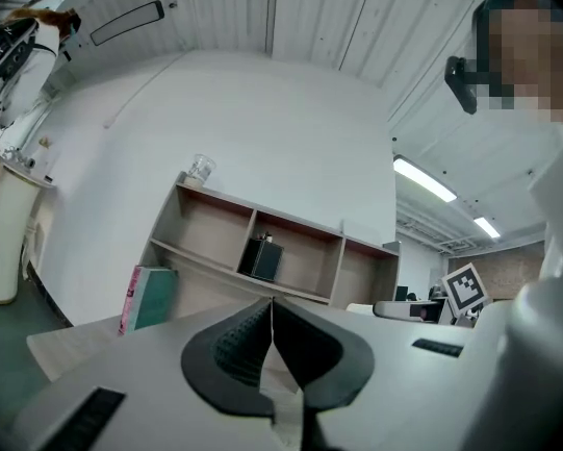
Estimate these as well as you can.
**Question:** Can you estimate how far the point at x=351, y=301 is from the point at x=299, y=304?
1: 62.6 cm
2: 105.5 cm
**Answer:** 1

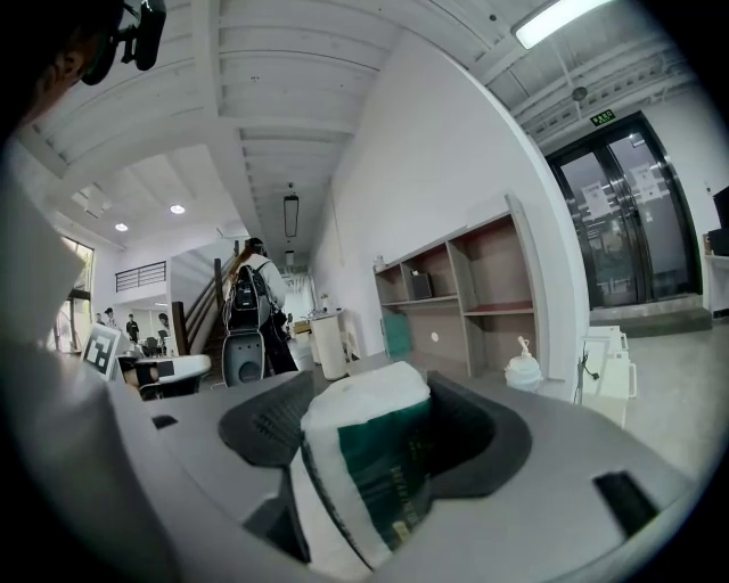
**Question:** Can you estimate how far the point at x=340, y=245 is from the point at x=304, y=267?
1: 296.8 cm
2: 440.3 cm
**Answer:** 1

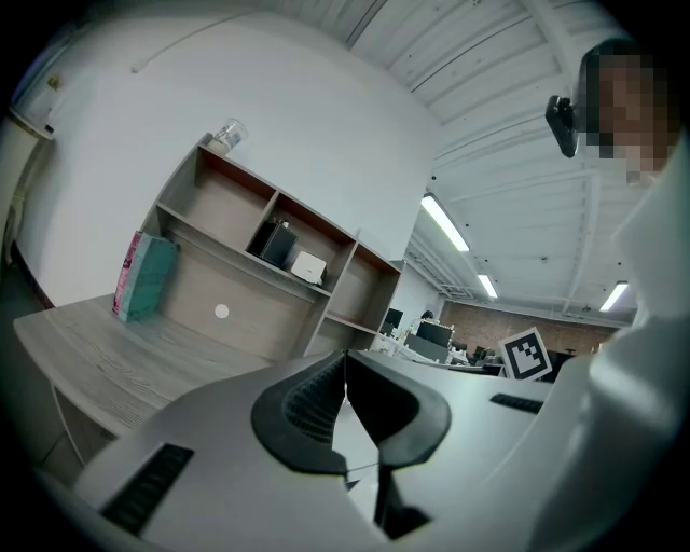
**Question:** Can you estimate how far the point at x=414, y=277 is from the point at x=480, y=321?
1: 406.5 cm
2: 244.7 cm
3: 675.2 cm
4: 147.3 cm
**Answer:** 2

